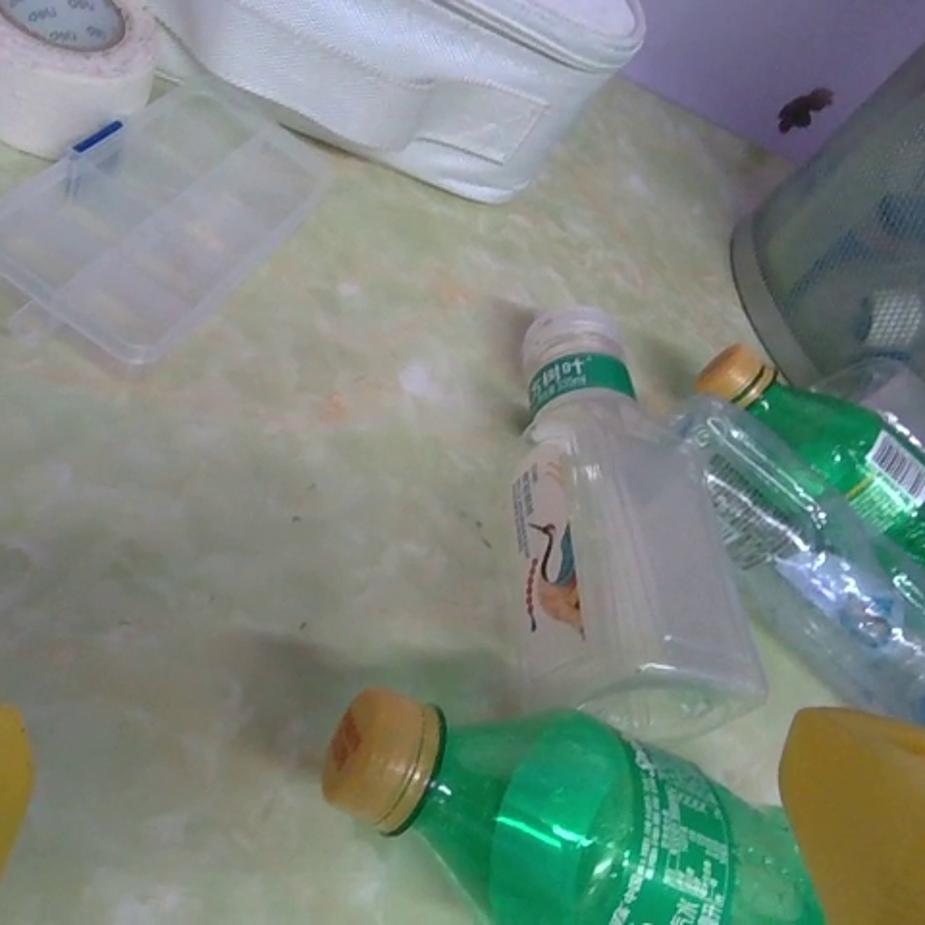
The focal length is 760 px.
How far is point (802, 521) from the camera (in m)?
0.280
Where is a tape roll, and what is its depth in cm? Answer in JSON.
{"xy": [41, 72], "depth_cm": 23.7}
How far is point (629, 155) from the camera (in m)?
0.466
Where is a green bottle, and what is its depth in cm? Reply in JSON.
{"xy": [559, 819], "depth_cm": 16.9}
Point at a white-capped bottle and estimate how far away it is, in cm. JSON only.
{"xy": [633, 621], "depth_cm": 21.0}
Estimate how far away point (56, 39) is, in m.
0.246
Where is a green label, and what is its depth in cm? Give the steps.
Position in the image: (581, 370)
Edges: (529, 388), (626, 371)
Size in pixels = √((626 - 529)² + (388 - 371)²) = 98 px
Physical size ≈ 3.6 cm
Distance = focal length · physical size / size in pixels = 760 · 3.6 / 98 = 27.9 cm
